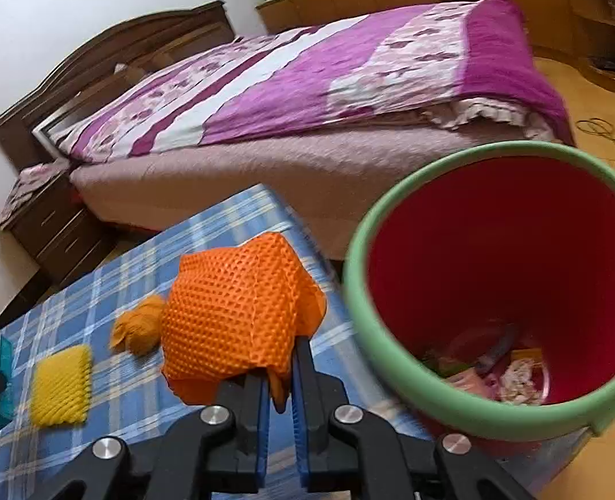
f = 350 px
**Question:** depth from camera for point column 381, row 371
(in metres) Round it. Number only.
**Answer:** 0.19

**Question:** How much extra distance from the camera does point column 390, row 68 have compared with point column 64, row 308? (in metres) Round it. Number only.
**Answer:** 0.32

**Question:** depth from camera for point column 161, row 240
(in metres) Round it. Number only.
**Answer:** 0.42

**Question:** I need the actual distance from point column 390, row 68 to point column 161, row 240, not the on-screen one. (in metres) Round it. Number only.
**Answer:** 0.60

**Question:** I'm wondering how far point column 381, row 371 is from point column 170, row 91. (in metres) Round it. Number only.
**Answer:** 1.95

**Question:** How far off is point column 17, row 47 from whoever took this picture? (in metres) Round it. Number only.
**Answer:** 1.26

**Question:** the depth at point column 62, row 256? (in metres) Round it. Number only.
**Answer:** 1.45

